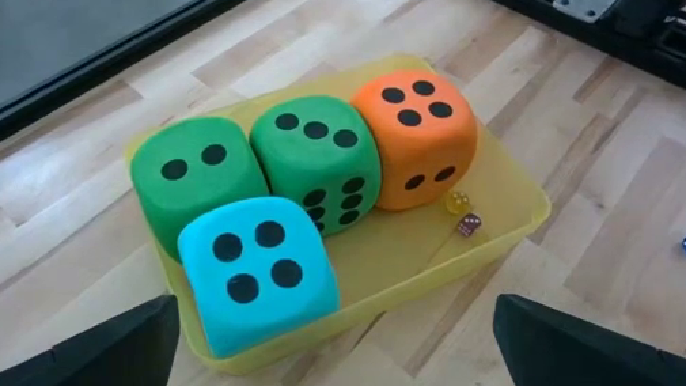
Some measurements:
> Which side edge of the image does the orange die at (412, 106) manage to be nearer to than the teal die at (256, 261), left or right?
Right.
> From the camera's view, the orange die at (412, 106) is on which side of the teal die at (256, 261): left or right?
Right.
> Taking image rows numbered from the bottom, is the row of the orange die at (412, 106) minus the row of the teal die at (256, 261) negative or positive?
Positive.
